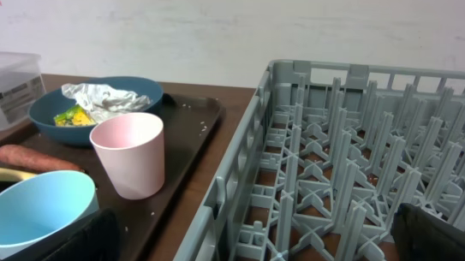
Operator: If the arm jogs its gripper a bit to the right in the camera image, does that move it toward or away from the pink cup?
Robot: away from
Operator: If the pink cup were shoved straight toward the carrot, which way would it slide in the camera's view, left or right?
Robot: left
